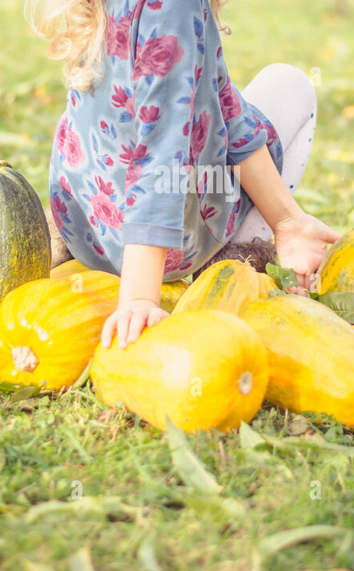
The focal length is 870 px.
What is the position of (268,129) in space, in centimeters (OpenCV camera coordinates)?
(30, -51, 281)

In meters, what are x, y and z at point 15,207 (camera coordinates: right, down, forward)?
(-0.48, -0.23, 2.58)

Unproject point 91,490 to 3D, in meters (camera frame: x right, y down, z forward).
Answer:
(-0.20, 0.47, 2.05)

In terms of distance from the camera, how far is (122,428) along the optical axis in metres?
2.30

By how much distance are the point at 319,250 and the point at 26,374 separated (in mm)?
1035

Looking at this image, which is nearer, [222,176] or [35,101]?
[222,176]

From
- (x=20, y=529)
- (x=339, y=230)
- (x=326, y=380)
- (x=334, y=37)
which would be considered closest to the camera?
(x=20, y=529)

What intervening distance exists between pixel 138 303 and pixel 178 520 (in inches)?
22.3

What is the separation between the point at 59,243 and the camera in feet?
9.91

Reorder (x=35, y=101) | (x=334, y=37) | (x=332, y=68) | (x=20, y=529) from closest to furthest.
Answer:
(x=20, y=529), (x=35, y=101), (x=332, y=68), (x=334, y=37)

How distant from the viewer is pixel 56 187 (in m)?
2.80

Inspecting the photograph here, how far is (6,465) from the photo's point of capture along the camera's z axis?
214cm

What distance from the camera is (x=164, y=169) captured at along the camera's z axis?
2.25 m

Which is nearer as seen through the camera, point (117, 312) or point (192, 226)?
point (117, 312)

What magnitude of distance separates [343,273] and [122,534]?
1123 millimetres

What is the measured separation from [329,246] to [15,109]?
3.14 m

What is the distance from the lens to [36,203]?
2664mm

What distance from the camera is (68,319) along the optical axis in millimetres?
2385

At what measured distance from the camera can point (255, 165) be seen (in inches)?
108

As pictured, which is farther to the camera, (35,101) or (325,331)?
(35,101)

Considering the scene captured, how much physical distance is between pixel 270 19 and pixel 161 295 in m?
8.19

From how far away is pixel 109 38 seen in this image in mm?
2419

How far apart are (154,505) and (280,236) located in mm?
1132
